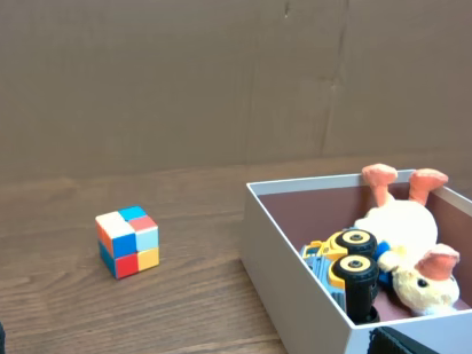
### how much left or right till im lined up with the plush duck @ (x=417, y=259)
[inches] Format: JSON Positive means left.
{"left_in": -8.2}

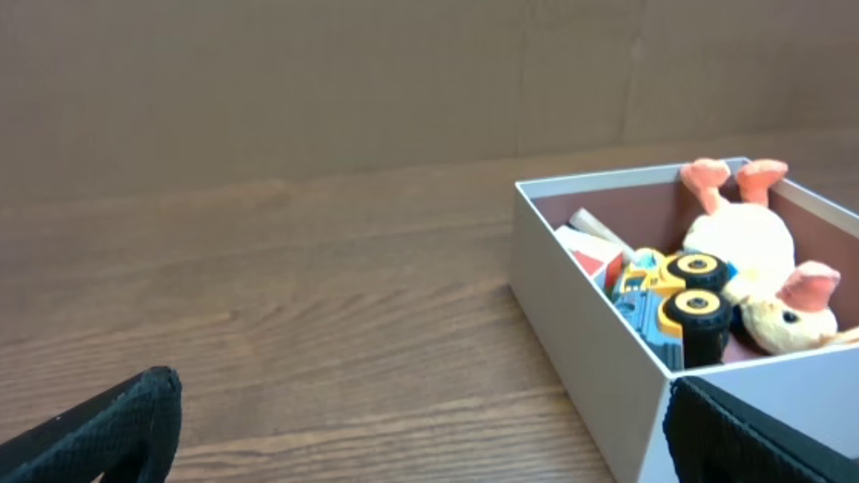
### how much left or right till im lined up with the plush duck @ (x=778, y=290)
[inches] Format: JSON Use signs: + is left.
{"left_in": -8.8}

